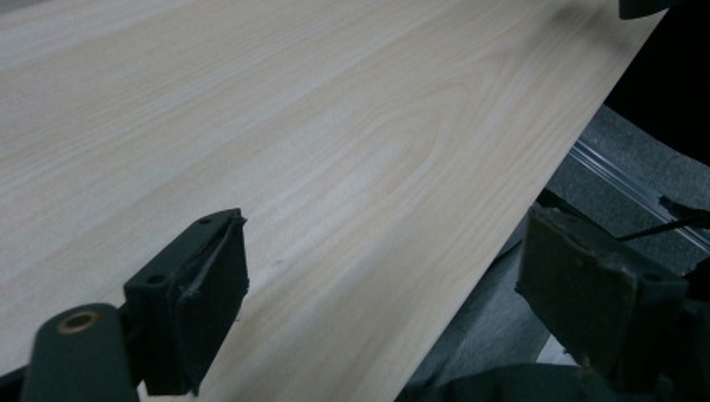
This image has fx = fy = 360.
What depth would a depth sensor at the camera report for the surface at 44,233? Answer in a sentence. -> Its depth is about 11.8 cm.
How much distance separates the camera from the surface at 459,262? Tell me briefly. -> Close to 15.0 cm.
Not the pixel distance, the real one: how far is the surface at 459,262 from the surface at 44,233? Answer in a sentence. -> My estimate is 14.9 cm.
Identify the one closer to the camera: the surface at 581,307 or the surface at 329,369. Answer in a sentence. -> The surface at 581,307 is the nearer one.
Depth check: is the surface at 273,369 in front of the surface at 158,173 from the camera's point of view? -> Yep.
